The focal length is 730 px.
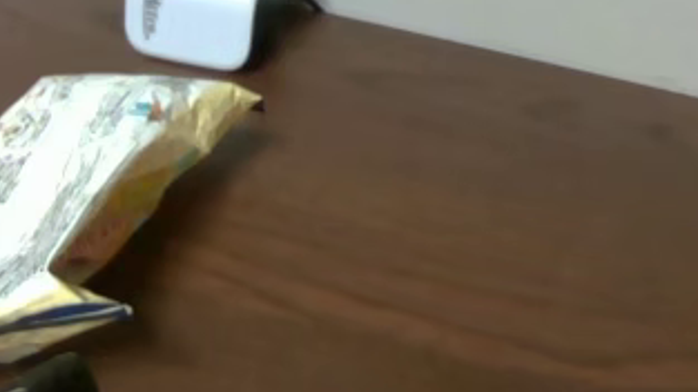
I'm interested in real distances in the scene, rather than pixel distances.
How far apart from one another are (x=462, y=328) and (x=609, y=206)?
0.499 ft

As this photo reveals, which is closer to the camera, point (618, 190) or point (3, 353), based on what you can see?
point (3, 353)

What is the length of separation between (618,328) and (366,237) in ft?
0.448

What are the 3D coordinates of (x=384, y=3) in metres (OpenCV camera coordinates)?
(0.032, -0.165, 0.613)

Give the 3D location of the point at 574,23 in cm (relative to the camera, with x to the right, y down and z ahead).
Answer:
(18.7, -14.3, 57.3)

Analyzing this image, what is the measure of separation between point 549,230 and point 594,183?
68 millimetres

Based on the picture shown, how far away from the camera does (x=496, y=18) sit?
0.592m

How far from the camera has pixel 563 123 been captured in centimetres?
51.2

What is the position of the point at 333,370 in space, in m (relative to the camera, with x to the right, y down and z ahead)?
(-0.005, 0.073, 0.313)

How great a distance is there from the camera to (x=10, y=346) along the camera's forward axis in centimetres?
27.7

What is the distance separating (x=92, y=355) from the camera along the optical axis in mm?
312

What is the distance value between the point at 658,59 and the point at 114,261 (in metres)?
0.446

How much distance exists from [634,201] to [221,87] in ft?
0.846

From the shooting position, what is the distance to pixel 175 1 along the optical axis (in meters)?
0.497

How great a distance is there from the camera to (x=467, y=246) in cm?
38.9

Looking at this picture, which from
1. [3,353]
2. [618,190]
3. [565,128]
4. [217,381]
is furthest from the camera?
[565,128]

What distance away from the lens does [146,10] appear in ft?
1.657

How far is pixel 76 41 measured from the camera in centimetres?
53.7

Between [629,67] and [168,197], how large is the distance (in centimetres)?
39.2

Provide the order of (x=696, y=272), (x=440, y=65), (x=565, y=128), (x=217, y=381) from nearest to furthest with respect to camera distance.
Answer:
(x=217, y=381) < (x=696, y=272) < (x=565, y=128) < (x=440, y=65)

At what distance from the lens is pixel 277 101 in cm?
49.4

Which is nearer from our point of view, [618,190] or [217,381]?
[217,381]

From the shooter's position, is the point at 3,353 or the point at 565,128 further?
the point at 565,128
